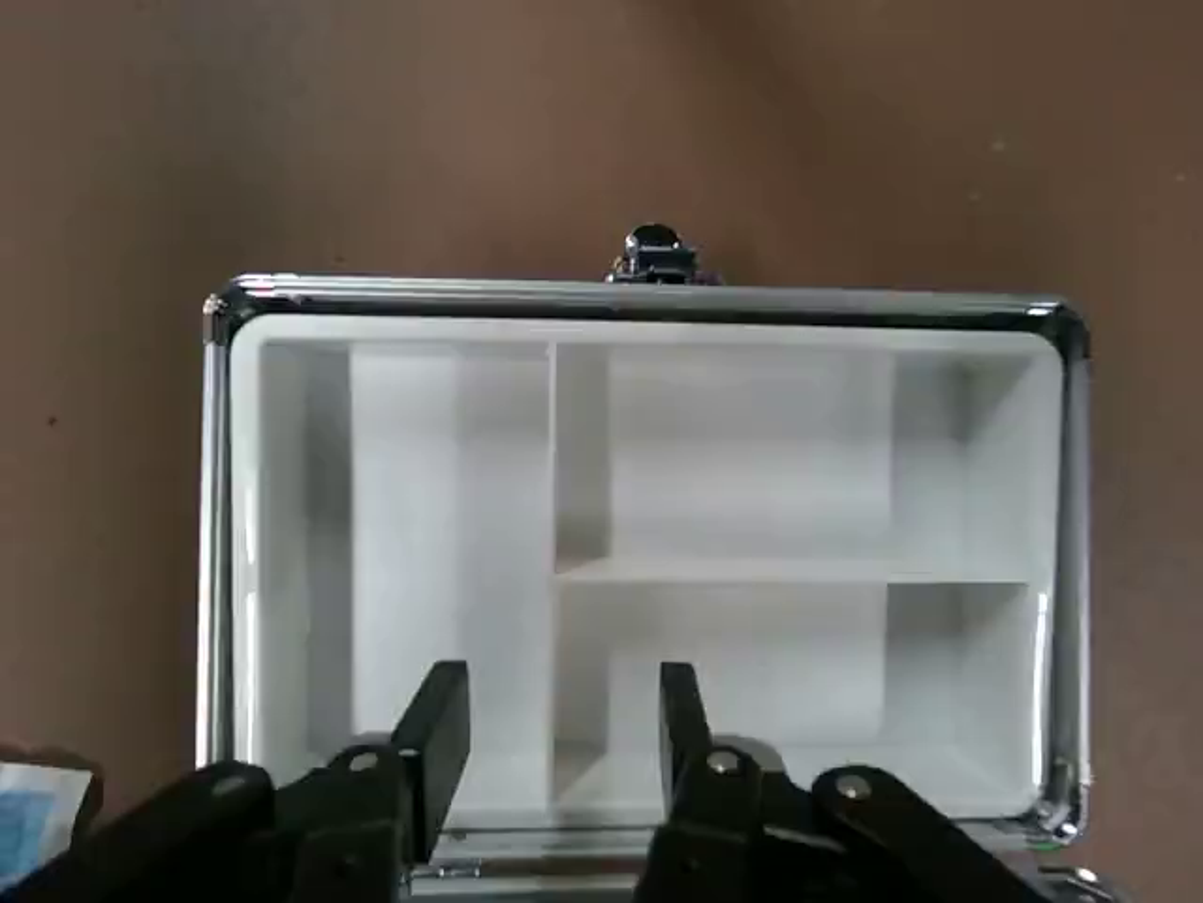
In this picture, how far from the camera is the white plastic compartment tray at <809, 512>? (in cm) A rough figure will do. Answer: 23 cm.
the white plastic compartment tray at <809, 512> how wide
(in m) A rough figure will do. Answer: 0.14 m.
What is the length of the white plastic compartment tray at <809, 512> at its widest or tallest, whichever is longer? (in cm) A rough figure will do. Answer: 23 cm.
